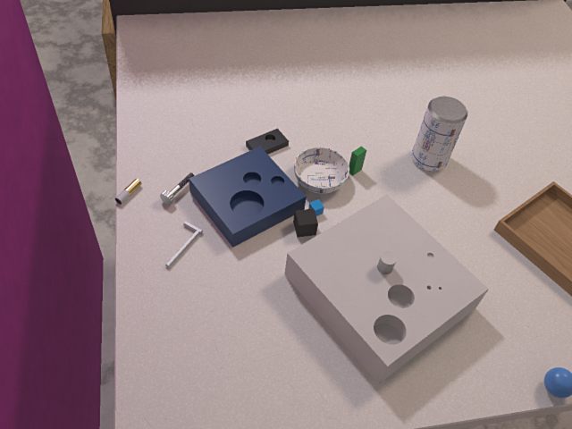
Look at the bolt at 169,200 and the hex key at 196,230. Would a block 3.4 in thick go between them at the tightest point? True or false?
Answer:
false
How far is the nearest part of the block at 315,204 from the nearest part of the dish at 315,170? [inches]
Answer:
0.6
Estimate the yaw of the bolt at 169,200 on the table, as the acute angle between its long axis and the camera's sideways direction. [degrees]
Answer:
57
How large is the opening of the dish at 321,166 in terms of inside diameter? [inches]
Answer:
3.5
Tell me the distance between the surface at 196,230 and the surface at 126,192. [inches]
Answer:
5.3
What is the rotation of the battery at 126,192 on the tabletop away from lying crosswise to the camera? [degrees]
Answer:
59
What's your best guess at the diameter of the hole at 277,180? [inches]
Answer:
0.9
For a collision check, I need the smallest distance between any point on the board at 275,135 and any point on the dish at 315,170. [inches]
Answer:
1.9
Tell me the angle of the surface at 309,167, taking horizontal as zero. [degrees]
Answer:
1
